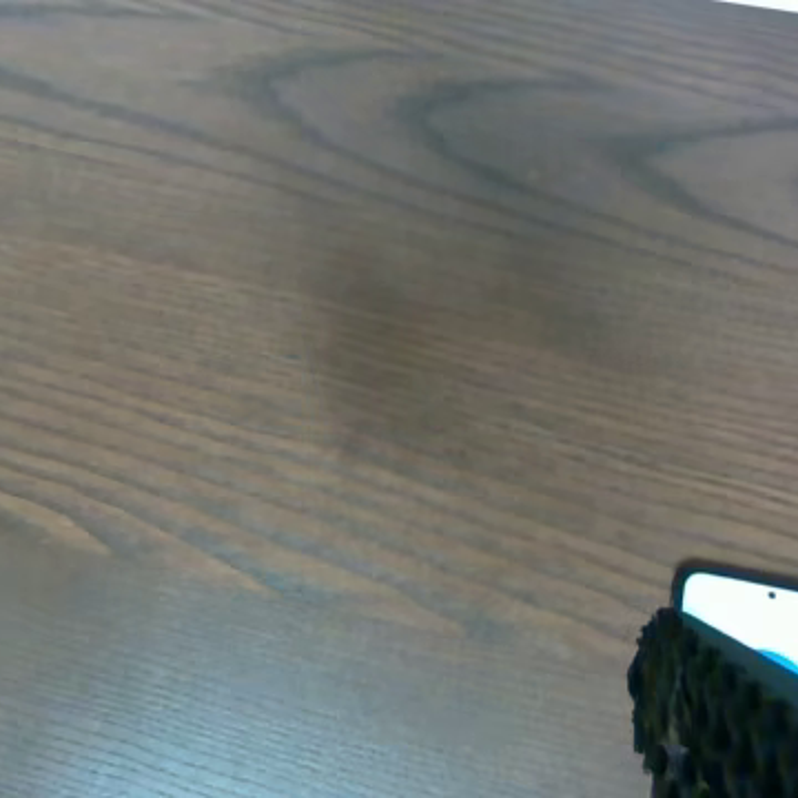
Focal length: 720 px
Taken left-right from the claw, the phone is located 20.3 cm to the right.
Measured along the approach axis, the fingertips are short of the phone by 15.7 cm.
